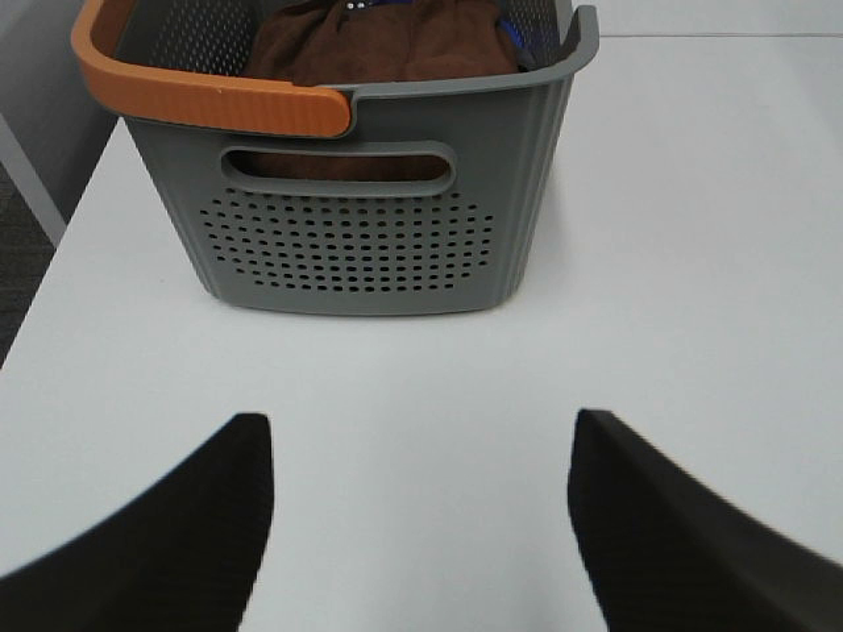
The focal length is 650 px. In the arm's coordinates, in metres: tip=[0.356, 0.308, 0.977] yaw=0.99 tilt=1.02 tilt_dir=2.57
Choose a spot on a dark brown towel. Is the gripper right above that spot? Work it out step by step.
Dark brown towel: at (383, 48)
Where the gripper would land: below the image
Gap right in the image ≈ -0.023 m
Gap up in the image ≈ 0.390 m
Image right, in the arm's axes = (cos(yaw), sin(yaw)) = (cos(0.99), sin(0.99)) = (0.549, 0.836)
Image up, in the arm's axes = (-sin(yaw), cos(yaw)) = (-0.836, 0.549)
Move = gap right × image right + gap up × image up = -0.023 × (0.549, 0.836) + 0.390 × (-0.836, 0.549) = (-0.339, 0.195) m
Goal = tip + move = (0.356, 0.308) + (-0.339, 0.195) = (0.017, 0.503) m
Distance to move = √((-0.339)² + 0.195²) = 0.391 m
Lined up (within 0.02 m)? 0.391 ≥ 0.02, so no
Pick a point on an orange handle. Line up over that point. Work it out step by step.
Orange handle: at (198, 99)
Where the gripper would land: below the image
Gap right in the image ≈ -0.101 m
Gap up in the image ≈ 0.204 m
Image right, in the arm's axes = (cos(yaw), sin(yaw)) = (cos(0.99), sin(0.99)) = (0.549, 0.836)
Image up, in the arm's axes = (-sin(yaw), cos(yaw)) = (-0.836, 0.549)
Move = gap right × image right + gap up × image up = -0.101 × (0.549, 0.836) + 0.204 × (-0.836, 0.549) = (-0.226, 0.028) m
Goal = tip + move = (0.356, 0.308) + (-0.226, 0.028) = (0.130, 0.336) m
Distance to move = √((-0.226)² + 0.028²) = 0.228 m
Lined up before the move (within 0.02 m)? 0.228 ≥ 0.02, so no
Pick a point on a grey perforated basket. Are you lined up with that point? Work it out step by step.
Grey perforated basket: at (356, 237)
Where the gripper would land: below the image
Gap right in the image ≈ -0.032 m
Gap up in the image ≈ 0.204 m
Image right, in the arm's axes = (cos(yaw), sin(yaw)) = (cos(0.99), sin(0.99)) = (0.549, 0.836)
Image up, in the arm's axes = (-sin(yaw), cos(yaw)) = (-0.836, 0.549)
Move = gap right × image right + gap up × image up = -0.032 × (0.549, 0.836) + 0.204 × (-0.836, 0.549) = (-0.188, 0.085) m
Goal = tip + move = (0.356, 0.308) + (-0.188, 0.085) = (0.168, 0.393) m
Distance to move = √((-0.188)² + 0.085²) = 0.206 m
Lined up (within 0.02 m)? 0.206 ≥ 0.02, so no
